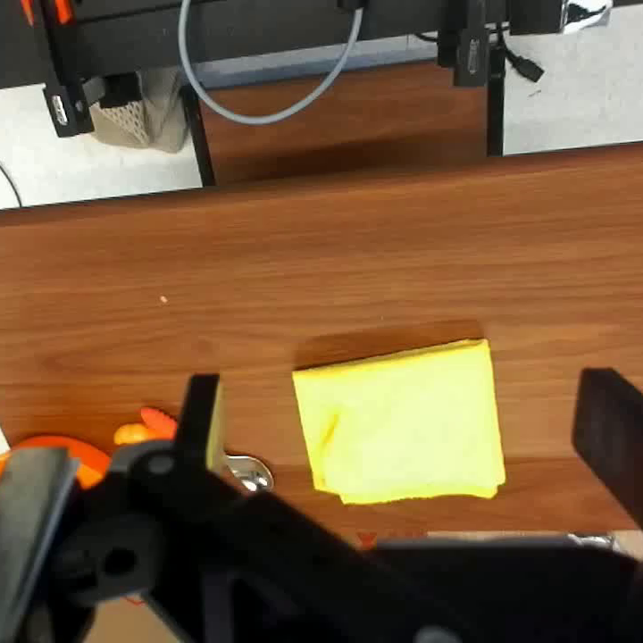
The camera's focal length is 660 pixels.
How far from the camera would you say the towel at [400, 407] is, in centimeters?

51.7 centimeters

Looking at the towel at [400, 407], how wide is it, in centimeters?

15.8 centimeters

